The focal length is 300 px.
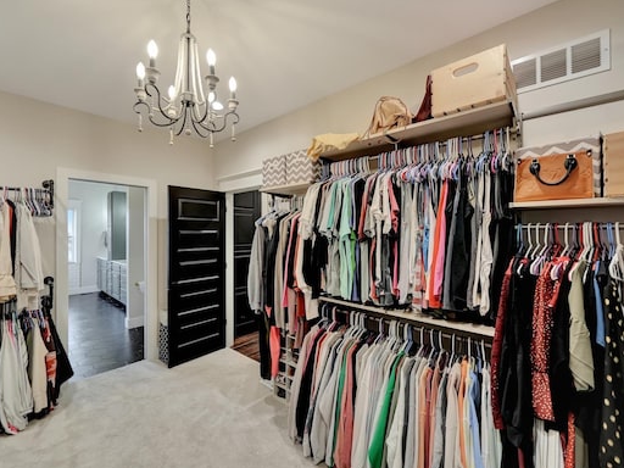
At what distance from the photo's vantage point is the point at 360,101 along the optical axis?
2454 millimetres

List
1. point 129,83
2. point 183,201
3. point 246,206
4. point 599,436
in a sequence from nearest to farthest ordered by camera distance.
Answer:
point 599,436
point 129,83
point 183,201
point 246,206

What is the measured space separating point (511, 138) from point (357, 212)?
0.92 metres

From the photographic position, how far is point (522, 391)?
1344 millimetres

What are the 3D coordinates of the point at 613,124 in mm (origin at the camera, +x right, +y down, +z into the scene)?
(1422, -518, 1570)

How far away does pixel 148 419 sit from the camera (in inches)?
86.5

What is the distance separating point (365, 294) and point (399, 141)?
1028 millimetres

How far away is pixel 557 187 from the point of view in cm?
142

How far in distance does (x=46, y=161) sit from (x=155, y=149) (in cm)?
102

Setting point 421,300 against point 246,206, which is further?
point 246,206

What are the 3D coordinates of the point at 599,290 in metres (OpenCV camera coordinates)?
(1.12, 0.22, 1.28)

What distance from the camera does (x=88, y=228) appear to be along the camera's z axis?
22.2ft

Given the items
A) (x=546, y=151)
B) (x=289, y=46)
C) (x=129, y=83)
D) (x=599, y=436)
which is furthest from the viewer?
(x=129, y=83)

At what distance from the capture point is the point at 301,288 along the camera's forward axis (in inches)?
81.9

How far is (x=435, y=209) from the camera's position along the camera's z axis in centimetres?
167

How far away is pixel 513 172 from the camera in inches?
61.1

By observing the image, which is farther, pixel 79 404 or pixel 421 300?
pixel 79 404

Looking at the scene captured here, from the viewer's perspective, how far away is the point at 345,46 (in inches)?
78.6

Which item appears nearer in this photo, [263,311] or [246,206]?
[263,311]

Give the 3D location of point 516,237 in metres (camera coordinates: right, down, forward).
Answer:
(0.99, 0.02, 1.57)

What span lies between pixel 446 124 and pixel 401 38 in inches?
26.0

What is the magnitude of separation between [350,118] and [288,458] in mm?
2506

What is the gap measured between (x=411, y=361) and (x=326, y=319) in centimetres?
69
